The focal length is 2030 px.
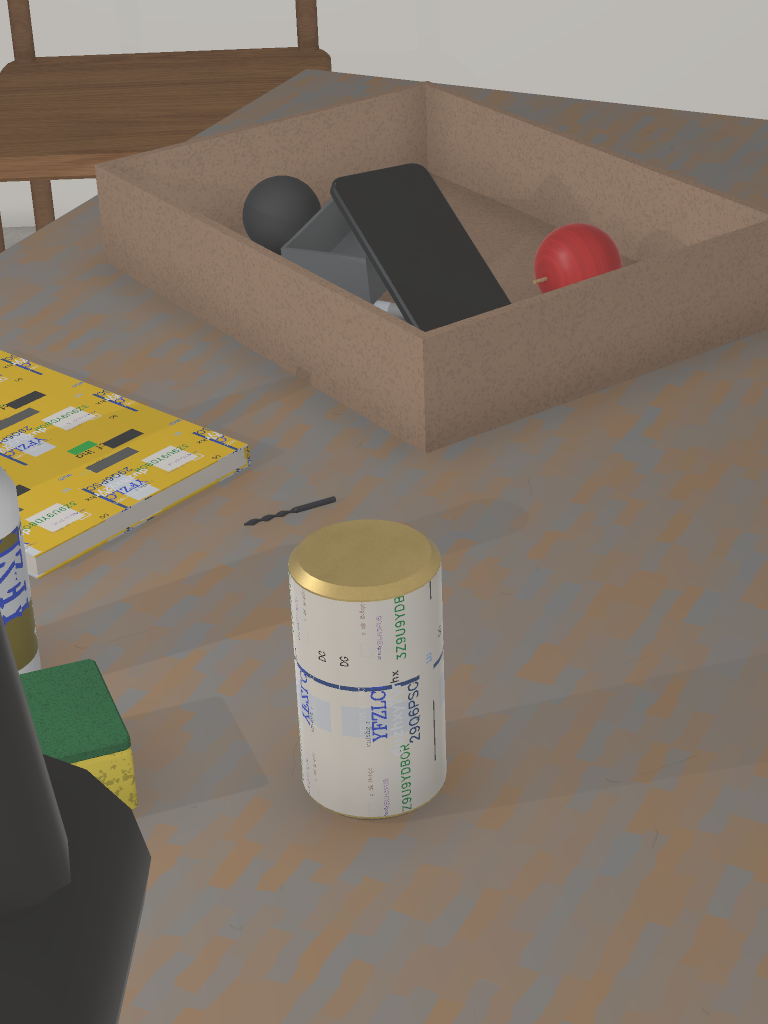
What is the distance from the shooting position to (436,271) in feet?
4.41

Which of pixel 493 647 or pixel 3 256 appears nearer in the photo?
pixel 493 647

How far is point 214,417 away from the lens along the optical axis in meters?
1.27

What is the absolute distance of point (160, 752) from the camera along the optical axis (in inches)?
37.82

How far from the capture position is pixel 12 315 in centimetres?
142.5

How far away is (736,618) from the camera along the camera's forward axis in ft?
3.43

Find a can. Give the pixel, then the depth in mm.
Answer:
(369, 667), 865 mm

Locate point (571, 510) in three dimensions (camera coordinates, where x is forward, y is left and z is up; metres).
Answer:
(1.151, -0.106, 0.001)

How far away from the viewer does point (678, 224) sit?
1.41 m

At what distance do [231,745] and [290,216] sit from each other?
1.946 ft

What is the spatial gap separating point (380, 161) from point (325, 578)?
32.12 inches

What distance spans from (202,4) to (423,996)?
2.70 metres

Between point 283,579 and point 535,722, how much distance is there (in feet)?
0.62

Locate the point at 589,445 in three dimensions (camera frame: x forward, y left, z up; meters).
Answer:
(1.221, -0.123, 0.040)

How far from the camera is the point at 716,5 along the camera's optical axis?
10.838 ft

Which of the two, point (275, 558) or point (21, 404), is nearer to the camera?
point (275, 558)

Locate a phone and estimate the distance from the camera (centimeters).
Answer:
(417, 245), 135.2 centimeters

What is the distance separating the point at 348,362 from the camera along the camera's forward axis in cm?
126.1

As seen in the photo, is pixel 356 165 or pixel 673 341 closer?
pixel 673 341
